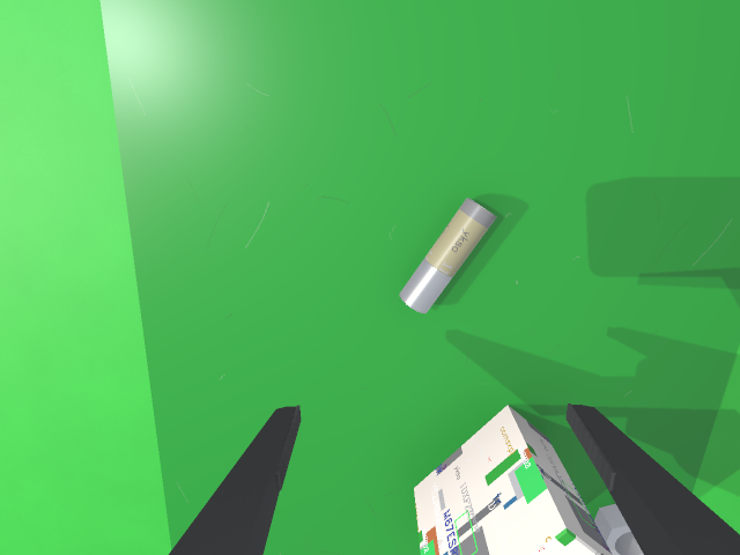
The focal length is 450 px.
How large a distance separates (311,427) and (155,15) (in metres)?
0.188

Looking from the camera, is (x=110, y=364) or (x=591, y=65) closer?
(x=591, y=65)

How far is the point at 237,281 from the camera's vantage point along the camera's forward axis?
20.2cm

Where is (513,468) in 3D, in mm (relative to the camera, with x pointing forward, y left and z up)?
(187, -59, -79)

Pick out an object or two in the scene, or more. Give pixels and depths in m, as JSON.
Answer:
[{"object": "battery", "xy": [446, 256], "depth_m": 0.182}, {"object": "nut", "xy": [614, 530], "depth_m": 0.224}, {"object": "box", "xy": [504, 498], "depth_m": 0.180}]

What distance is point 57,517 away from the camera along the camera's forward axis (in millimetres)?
246

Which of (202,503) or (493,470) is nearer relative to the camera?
(493,470)

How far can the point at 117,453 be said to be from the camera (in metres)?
0.232

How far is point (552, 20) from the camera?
16.8cm

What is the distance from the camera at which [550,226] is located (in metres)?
0.192

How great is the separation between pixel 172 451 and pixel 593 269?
0.221 meters

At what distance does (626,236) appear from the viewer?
0.192 m

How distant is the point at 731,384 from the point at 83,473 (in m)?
0.326

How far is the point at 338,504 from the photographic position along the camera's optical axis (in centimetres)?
23.9

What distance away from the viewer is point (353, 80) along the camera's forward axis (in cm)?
17.5

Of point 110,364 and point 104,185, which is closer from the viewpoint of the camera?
point 104,185

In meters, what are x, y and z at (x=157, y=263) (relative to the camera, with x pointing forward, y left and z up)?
(0.200, 0.094, 0.006)

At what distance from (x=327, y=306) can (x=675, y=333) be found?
15.9 cm
